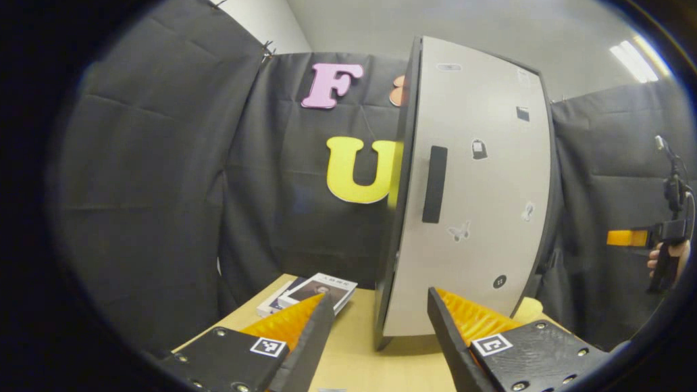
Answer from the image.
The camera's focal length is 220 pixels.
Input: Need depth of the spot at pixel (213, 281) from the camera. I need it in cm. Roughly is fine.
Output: 93 centimetres
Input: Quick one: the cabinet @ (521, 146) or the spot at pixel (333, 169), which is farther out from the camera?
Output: The spot at pixel (333, 169)
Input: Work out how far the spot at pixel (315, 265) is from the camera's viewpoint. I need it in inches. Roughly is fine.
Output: 43 inches
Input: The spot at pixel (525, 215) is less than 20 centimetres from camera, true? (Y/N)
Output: N
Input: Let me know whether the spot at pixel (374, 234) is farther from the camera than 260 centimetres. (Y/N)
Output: N
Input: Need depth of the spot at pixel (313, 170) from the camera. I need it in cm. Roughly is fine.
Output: 111 centimetres
